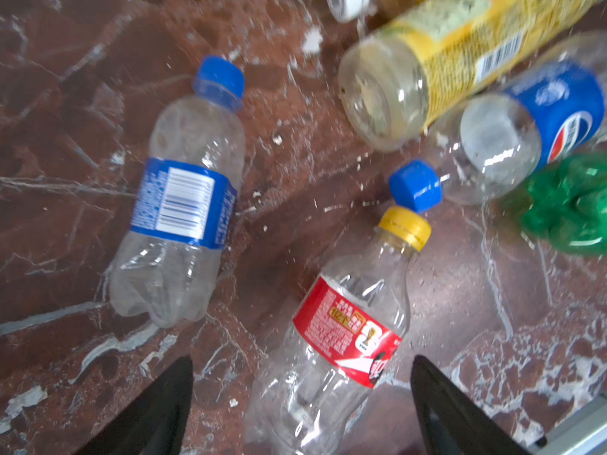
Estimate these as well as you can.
Where's the white label at pixel column 190, row 187 relative to the claw, left or right?
left

Does the ray from the fingers go within 0.03 m of the yellow cap at pixel column 400, row 222?
no

In this wrist-cam shot, is the blue-capped bottle at pixel column 164, row 270 right of the fingers?
no

